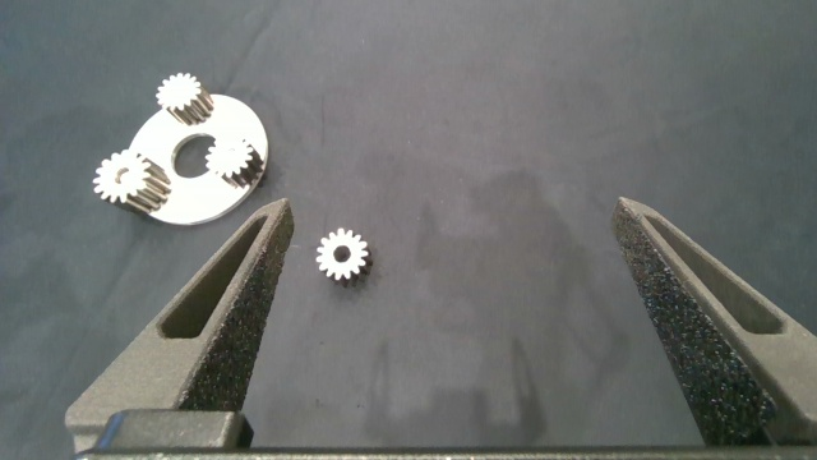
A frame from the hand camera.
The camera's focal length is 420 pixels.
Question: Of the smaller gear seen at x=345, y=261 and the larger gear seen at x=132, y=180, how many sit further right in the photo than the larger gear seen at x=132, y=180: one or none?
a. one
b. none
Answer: a

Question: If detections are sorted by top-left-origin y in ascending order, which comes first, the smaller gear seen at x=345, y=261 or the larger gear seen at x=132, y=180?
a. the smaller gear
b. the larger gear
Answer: b

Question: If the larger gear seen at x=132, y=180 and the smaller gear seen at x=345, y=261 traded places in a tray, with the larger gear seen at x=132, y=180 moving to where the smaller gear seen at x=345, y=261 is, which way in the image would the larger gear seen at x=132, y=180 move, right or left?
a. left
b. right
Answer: b

